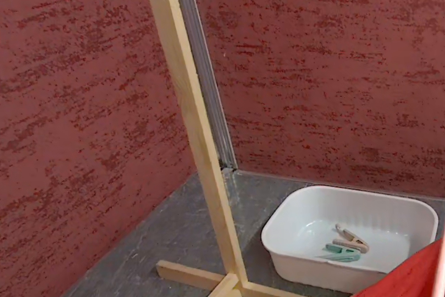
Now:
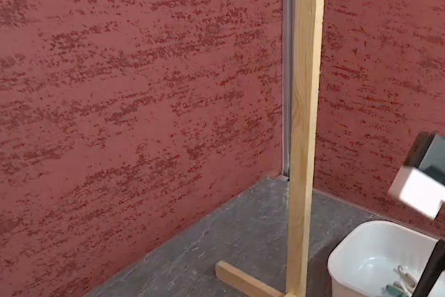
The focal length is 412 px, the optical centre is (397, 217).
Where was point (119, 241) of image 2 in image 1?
[54, 265]
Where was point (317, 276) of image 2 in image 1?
[258, 252]
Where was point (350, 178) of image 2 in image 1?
[281, 154]
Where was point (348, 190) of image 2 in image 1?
[282, 165]
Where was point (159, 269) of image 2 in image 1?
[101, 283]
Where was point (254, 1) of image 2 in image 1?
out of view
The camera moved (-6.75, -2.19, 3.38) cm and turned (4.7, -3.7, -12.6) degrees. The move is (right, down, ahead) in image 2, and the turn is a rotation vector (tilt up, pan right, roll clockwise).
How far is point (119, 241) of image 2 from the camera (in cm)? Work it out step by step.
Match in image 1: (54, 265)
Lens distortion: small
With the camera's turn undone = (54, 265) rotated by (-4.7, 3.7, 12.6) degrees = (89, 226)
Parallax in x = 89 - 119 = -30 px
Pixels from centre = 89 - 397 = -308 px
Depth = (focal length · move right - pixels from centre · move ahead) / parallax = (412 · (-6.75) - (-308) · 3.38) / (-30) = (-2781 - (-1041.04)) / (-30) = -1739.96 / (-30) = 58.0 cm
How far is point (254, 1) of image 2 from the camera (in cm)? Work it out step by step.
Match in image 1: out of view, so can't triangulate
Depth by eye ≈ 67.3 cm
